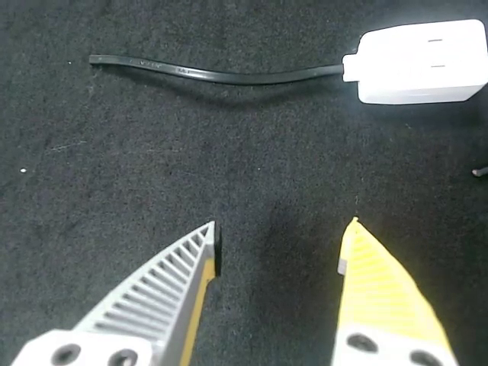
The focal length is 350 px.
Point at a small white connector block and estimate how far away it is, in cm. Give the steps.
Location: (429, 62)
Endpoints: (412, 24), (418, 103)
Apparent size = sqrt((418 - 412)^2 + (103 - 24)^2) = 79 px
Real size ≈ 3.4 cm
Distance from the camera = focal length * real size / apparent size = 350 * 3.4 / 79 = 15.1 cm
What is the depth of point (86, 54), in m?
0.183
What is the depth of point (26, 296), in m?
0.163
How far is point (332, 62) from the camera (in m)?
0.170
